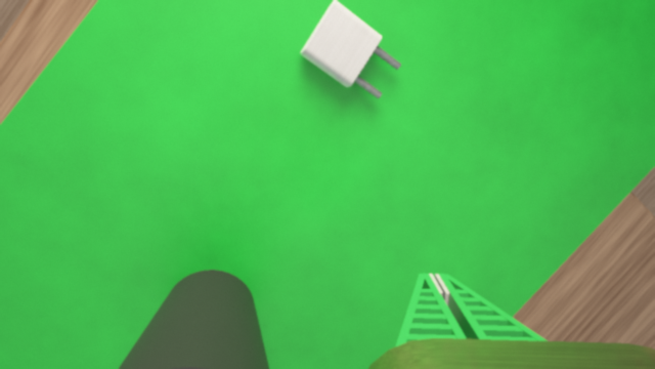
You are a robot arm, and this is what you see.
Q1. Pick the nearer of the cup at (203, 327) and pixel (570, 116). Reply in plain English.
A1. Should be the cup at (203, 327).

Q2. Judging from the image, how far is the cup at (203, 327) from the charger at (345, 47)? No need to be exact. Reply in plain English.
A2. The distance is about 151mm.

Q3. Which is the more distant of pixel (301, 210) and pixel (203, 16)? Reply in plain English.
A3. Pixel (301, 210) is more distant.

Q4. What's the 3D distance pixel (138, 93) to pixel (247, 211)? No need to be exact. Reply in plain English.
A4. My estimate is 86mm.

Q5. What distance separates pixel (407, 9) from the camera? No need to be exact. Reply in plain English.
A5. 223mm.

Q6. The charger at (345, 47) — depth? No need to be exact. Reply in plain English.
A6. I'd say 209mm.

Q7. How far from pixel (71, 305) is pixel (407, 9)? No need to be exact. Reply in plain English.
A7. My estimate is 255mm.

Q8. What is the distance between the camera and pixel (71, 305)? No need to be exact. Reply in plain English.
A8. Around 230mm.

